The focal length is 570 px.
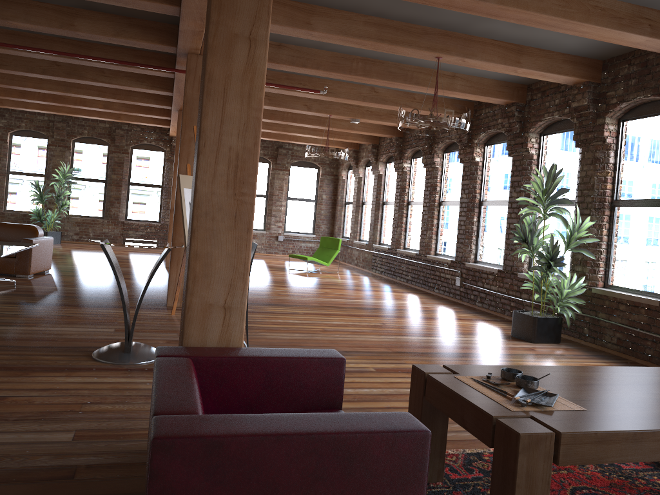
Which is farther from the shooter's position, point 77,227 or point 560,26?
point 77,227

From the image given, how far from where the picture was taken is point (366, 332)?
639 centimetres

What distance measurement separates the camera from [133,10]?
646 centimetres

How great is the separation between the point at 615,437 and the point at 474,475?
95cm

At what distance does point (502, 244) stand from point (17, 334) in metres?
6.69

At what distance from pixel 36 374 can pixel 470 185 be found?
741 cm

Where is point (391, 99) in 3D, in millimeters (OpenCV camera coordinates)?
(993, -1960, 9210)

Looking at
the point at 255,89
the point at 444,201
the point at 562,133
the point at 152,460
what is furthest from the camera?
the point at 444,201

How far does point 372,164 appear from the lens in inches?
554

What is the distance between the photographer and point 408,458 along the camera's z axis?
180cm

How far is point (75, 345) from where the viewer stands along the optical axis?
4757mm

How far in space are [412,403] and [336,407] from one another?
40 cm

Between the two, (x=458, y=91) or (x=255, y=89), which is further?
(x=458, y=91)

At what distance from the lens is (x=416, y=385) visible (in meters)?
2.78

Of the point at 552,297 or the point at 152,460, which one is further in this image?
the point at 552,297

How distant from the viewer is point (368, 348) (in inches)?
220

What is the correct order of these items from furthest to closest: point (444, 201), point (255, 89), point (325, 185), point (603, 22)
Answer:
point (325, 185)
point (444, 201)
point (603, 22)
point (255, 89)

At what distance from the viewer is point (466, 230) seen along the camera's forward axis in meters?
9.65

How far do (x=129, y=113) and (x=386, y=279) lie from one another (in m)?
6.65

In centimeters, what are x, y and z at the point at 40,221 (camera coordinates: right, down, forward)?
(-726, 1, 1431)

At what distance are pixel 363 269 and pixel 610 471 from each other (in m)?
11.3

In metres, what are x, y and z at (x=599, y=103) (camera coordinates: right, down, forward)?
(3.21, -1.40, 6.81)

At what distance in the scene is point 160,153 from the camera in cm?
1585
